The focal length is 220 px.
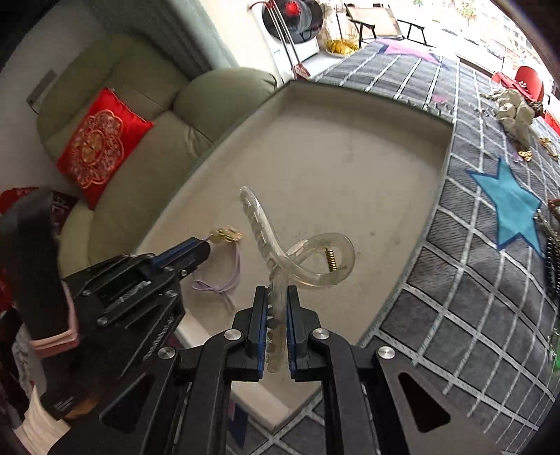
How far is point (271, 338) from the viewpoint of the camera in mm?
118

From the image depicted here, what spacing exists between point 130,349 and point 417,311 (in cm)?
18.3

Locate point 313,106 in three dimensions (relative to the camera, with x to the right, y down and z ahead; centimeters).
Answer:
(4.9, -16.5, 22.8)

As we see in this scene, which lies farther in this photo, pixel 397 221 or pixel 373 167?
pixel 373 167

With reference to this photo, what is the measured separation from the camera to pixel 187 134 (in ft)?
1.49

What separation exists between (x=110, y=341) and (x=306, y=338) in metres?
0.10

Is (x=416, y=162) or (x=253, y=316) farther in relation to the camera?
(x=416, y=162)

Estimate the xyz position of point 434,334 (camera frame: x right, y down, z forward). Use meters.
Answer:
(0.117, 0.069, 0.113)

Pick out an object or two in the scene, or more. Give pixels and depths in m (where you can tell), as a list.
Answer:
- charm (228, 235): 0.187 m
- lilac cord (224, 284)

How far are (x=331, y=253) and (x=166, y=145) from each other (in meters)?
0.53

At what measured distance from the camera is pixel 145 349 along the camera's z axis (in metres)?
0.09

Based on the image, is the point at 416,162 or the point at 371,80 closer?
the point at 416,162

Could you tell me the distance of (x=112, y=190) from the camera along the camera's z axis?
0.54 metres

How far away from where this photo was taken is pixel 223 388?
0.176 feet

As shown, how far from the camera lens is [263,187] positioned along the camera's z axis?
0.664ft

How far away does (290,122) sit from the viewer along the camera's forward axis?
0.23m

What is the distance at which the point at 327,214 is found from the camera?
173 millimetres

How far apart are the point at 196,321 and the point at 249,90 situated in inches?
19.45
